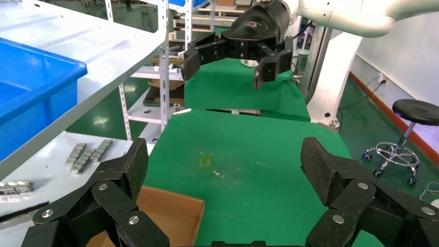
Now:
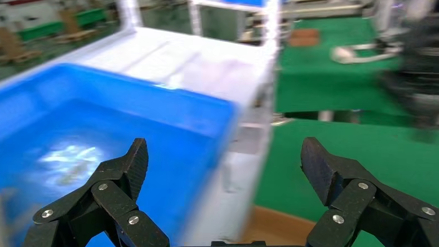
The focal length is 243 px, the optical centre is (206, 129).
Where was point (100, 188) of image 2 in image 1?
on the gripper
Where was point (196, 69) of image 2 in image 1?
[78, 43]
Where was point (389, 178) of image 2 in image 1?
[264, 159]
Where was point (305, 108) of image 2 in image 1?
[218, 106]
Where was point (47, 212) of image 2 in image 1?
on the gripper
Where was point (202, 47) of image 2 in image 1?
[95, 26]
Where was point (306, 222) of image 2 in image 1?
[179, 195]
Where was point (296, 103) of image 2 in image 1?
[210, 101]
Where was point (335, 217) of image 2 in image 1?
on the gripper
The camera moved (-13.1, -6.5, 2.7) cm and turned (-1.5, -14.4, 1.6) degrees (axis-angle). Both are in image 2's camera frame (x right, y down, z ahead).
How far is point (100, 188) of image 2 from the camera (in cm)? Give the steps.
Match in image 1: it moves with the camera, so can't triangulate
Depth ≈ 10.5 cm
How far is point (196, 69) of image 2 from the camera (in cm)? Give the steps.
Match in image 1: (78, 43)
Lens distortion: small
Without the rotation = (78, 43) rotated by (1.5, 14.4, -1.6) degrees = (145, 47)
Shift in x = 145 − 196 = -51 px
Pixels from centre = 145 − 206 = -61 px
Depth = (focal length × move right − pixels from centre × move ahead) / shift = (243 × (-13.1) − (-61) × 2.7) / (-51) = (-3183.3 − (-164.7)) / (-51) = -3018.6 / (-51) = 59.2 cm
